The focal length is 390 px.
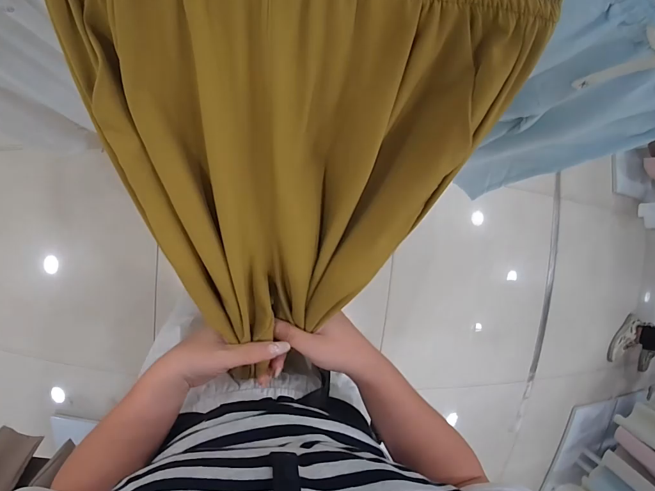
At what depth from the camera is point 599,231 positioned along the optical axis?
4.747 ft

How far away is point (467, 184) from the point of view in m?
1.068

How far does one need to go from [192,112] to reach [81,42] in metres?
0.087

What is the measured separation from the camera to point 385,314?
1.344 m

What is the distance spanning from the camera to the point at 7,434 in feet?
2.471

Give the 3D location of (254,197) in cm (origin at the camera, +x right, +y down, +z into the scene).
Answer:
(-5.2, -3.5, 28.0)

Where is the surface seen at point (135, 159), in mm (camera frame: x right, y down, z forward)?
(-123, -57, 230)

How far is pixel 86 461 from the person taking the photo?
0.284 meters

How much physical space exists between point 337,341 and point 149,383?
0.608ft

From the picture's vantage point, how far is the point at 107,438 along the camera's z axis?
301 millimetres

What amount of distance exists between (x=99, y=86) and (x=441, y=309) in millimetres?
1320

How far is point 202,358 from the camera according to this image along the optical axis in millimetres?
334

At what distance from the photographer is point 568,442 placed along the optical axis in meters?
1.476

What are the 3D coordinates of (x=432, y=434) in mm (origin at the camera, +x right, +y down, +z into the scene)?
(114, 188, 359)

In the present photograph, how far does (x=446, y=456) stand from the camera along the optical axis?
0.353 m
